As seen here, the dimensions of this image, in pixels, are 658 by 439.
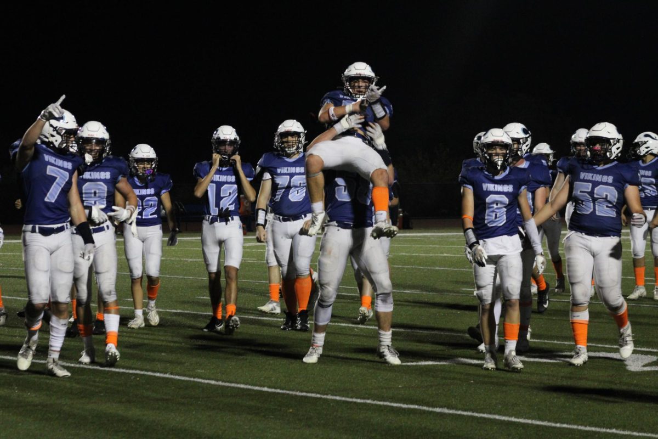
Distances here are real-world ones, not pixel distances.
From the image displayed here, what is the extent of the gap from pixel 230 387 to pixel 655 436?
339cm

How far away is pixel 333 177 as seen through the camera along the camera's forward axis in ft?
47.8

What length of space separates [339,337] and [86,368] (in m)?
3.83

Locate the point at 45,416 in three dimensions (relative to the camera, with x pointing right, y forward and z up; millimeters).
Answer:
(-1589, 10812, -1103)

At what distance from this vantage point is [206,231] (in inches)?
717

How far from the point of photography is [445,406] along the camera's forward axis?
448 inches

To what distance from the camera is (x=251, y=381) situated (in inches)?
507

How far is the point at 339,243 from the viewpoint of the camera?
1414 centimetres

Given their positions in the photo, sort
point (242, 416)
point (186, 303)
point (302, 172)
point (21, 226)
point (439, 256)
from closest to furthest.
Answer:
point (242, 416) < point (302, 172) < point (186, 303) < point (439, 256) < point (21, 226)

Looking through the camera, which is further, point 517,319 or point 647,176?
point 647,176

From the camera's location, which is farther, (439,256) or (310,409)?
(439,256)

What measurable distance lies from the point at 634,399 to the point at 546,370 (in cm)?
196

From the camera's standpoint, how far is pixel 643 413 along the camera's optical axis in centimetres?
1108

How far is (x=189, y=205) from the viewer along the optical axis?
61281 mm

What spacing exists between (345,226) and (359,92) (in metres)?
1.65

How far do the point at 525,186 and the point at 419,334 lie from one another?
357cm

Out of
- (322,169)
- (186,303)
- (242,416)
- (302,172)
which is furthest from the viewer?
(186,303)

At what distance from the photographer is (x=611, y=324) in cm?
1848

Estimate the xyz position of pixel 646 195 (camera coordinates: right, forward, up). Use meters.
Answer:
(3.93, 23.87, 0.30)

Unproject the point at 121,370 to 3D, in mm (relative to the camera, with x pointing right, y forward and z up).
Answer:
(-1464, 13594, -1061)

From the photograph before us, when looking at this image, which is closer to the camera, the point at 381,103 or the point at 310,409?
the point at 310,409

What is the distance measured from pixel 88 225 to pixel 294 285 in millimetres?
5079

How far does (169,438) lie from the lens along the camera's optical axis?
991cm
